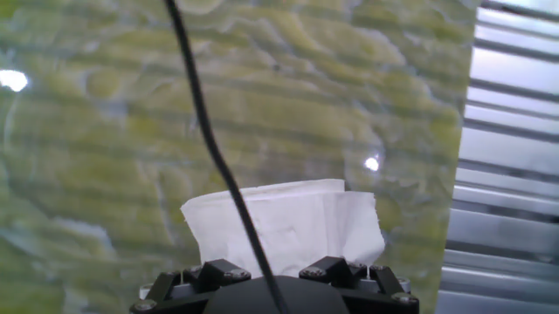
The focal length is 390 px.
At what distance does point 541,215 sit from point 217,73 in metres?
0.347

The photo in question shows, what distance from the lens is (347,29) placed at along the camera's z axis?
14.80 inches

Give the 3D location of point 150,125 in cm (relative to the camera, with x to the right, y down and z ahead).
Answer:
(-11.8, -2.5, 35.5)

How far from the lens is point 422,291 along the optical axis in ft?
1.241

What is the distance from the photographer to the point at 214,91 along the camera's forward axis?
0.361m

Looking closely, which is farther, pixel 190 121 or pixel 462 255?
pixel 462 255

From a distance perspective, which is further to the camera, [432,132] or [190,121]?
[432,132]

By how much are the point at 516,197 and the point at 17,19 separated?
49.3 centimetres

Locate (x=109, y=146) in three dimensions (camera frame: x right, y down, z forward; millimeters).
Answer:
(-153, -6, 350)

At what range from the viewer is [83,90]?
349 millimetres

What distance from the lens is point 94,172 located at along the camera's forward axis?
34.9cm

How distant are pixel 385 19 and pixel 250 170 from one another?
0.194 metres

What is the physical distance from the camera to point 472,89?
1.280ft

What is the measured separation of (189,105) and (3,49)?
0.540ft

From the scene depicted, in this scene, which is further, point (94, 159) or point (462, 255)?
point (462, 255)

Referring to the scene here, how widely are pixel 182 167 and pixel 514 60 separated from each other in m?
0.341

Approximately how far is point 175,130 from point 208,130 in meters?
0.029

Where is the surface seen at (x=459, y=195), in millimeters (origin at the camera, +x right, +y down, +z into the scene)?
(173, 41, 387)

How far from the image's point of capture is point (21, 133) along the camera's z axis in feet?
1.125

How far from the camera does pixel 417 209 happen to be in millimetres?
380

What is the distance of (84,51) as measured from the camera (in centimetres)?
35.0
